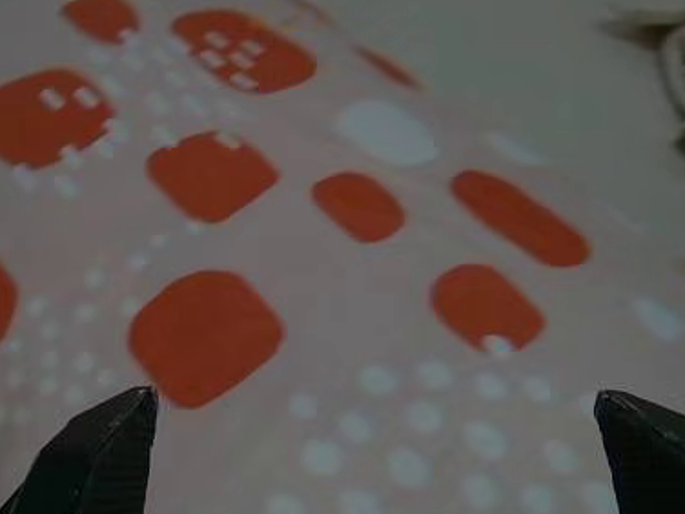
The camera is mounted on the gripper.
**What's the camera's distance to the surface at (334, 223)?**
It's 14 inches away.

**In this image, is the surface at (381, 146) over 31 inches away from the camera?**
no

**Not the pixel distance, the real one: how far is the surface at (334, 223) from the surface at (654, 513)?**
Approximately 10 inches.

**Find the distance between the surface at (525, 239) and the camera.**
It's 14 inches away.

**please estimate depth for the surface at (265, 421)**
The depth is 11 inches.

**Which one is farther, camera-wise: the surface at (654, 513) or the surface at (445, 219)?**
I'd go with the surface at (445, 219).

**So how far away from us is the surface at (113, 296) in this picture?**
Its depth is about 13 inches.

